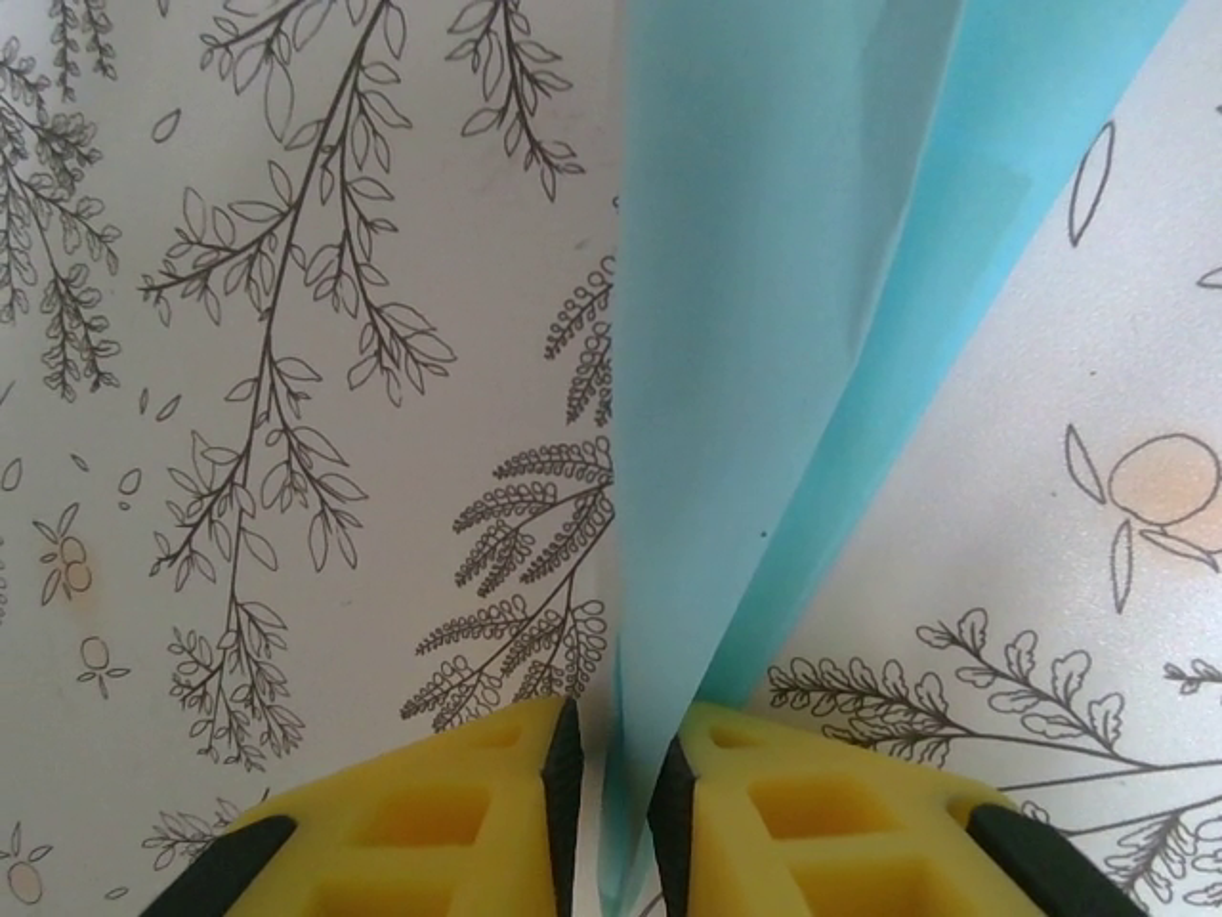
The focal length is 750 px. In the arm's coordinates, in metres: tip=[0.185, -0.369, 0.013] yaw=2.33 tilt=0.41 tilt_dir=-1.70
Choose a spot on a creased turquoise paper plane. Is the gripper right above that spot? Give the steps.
Creased turquoise paper plane: at (778, 115)
Where the gripper would land: (632, 732)
Offset right in the image ≈ 0.018 m
Offset up in the image ≈ 0.071 m
Image right, in the arm's axes = (cos(yaw), sin(yaw)) = (cos(2.33), sin(2.33)) = (-0.688, 0.725)
Image up, in the arm's axes = (-sin(yaw), cos(yaw)) = (-0.725, -0.688)
Move = offset right * image right + offset up * image up = 0.018 * (-0.688, 0.725) + 0.071 * (-0.725, -0.688) = (-0.064, -0.036) m
Goal = tip + move = (0.185, -0.369) + (-0.064, -0.036) = (0.121, -0.405) m
Distance to move = sqrt((-0.064)^2 + (-0.036)^2) = 0.073 m
Lined up (within 0.02 m)? 0.073 >= 0.02, so no
